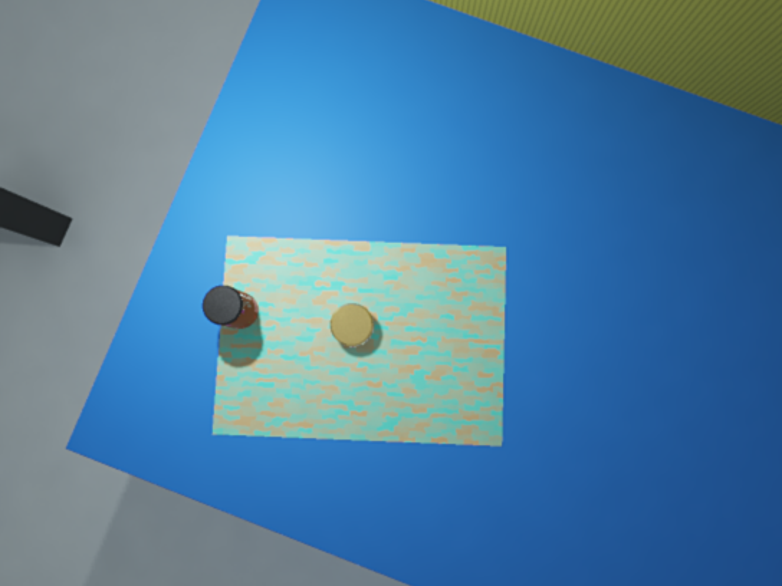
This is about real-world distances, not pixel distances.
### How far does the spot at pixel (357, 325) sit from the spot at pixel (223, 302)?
249 millimetres

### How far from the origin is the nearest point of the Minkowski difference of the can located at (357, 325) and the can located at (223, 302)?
149 millimetres

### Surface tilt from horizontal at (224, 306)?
0°

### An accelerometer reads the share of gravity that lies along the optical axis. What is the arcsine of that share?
82°

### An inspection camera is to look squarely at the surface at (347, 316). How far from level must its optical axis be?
90°

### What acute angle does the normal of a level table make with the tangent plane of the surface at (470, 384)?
90°

